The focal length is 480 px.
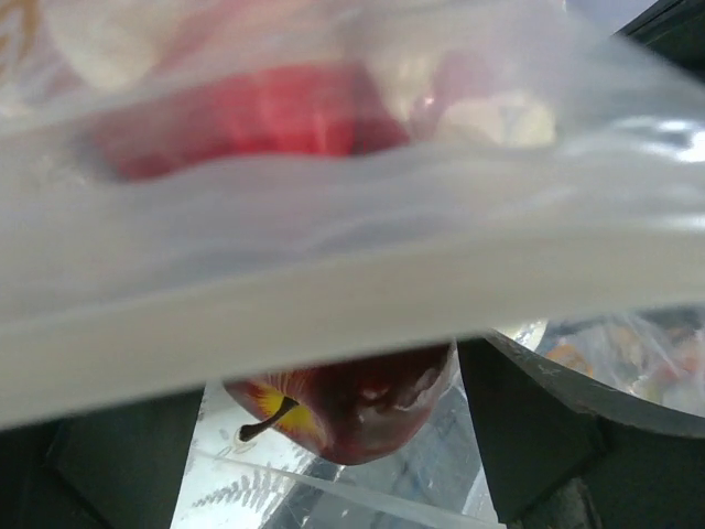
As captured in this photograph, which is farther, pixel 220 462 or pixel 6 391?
pixel 220 462

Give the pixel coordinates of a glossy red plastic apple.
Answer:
[355,403]

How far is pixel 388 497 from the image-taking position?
0.810ft

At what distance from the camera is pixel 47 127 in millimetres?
132

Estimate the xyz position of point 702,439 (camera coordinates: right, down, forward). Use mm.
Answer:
(37, 19, 51)

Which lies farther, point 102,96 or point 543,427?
point 102,96

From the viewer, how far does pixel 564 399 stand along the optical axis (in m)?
0.08

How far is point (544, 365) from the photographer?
0.10 m

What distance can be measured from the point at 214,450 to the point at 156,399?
0.07 meters

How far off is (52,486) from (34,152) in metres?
0.10

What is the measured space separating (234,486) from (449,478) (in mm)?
169

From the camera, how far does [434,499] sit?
0.925 feet

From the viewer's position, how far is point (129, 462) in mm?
92

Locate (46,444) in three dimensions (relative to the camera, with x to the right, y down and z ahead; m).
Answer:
(-0.044, 0.026, 0.066)

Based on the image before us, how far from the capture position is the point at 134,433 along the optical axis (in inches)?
3.71

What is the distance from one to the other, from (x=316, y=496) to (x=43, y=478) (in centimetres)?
16.2

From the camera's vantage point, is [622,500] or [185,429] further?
[185,429]

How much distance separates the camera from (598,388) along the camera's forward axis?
0.09m
